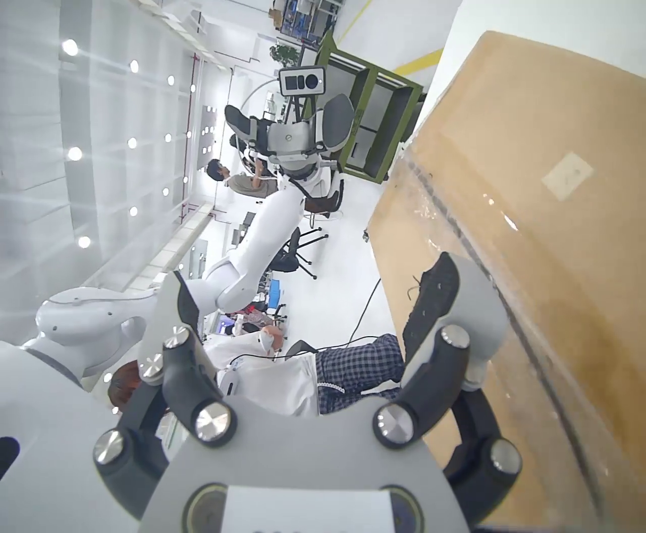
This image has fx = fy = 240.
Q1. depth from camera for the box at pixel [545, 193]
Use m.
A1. 0.121 meters

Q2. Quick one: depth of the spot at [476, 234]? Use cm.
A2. 16.4 centimeters

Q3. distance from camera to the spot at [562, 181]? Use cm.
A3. 11.3 centimeters

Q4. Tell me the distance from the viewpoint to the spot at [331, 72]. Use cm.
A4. 150.3 centimeters

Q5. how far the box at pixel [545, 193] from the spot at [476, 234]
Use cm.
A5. 4.8 centimeters

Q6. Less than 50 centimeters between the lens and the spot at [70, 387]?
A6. Yes

